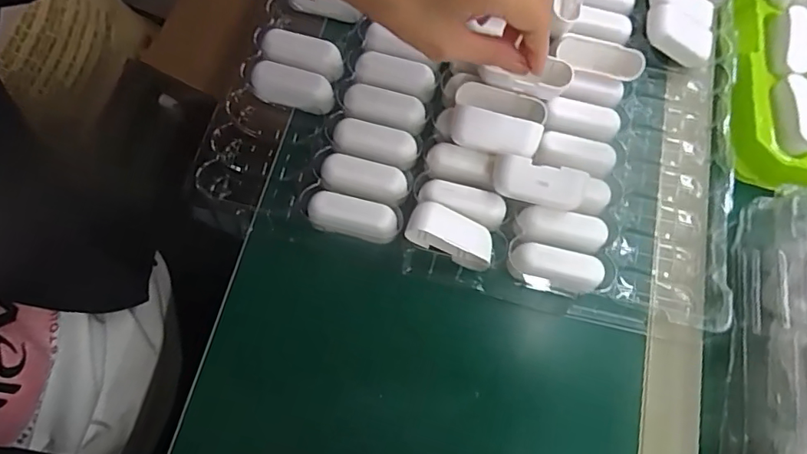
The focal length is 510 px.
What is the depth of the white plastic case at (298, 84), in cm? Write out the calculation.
Edge pixels: (250, 77), (335, 100)
True size ~ 6.8 cm
Size in the image = sqrt((335 - 250)**2 + (100 - 77)**2) = 88 px
Depth = focal length * true size / size in the image = 510 * 6.8 / 88 = 39.4 cm
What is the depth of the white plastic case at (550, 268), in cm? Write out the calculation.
Edge pixels: (508, 257), (603, 279)
True size ~ 7.0 cm
Size in the image = sqrt((603 - 508)**2 + (279 - 257)**2) = 98 px
Depth = focal length * true size / size in the image = 510 * 7.0 / 98 = 36.4 cm
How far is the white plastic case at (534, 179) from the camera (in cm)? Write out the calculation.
Edge pixels: (492, 172), (584, 194)
True size ~ 6.7 cm
Size in the image = sqrt((584 - 492)**2 + (194 - 172)**2) = 95 px
Depth = focal length * true size / size in the image = 510 * 6.7 / 95 = 36.0 cm
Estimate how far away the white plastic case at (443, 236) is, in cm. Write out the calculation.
Edge pixels: (410, 216), (491, 254)
True size ~ 6.3 cm
Size in the image = sqrt((491 - 410)**2 + (254 - 216)**2) = 89 px
Depth = focal length * true size / size in the image = 510 * 6.3 / 89 = 36.1 cm
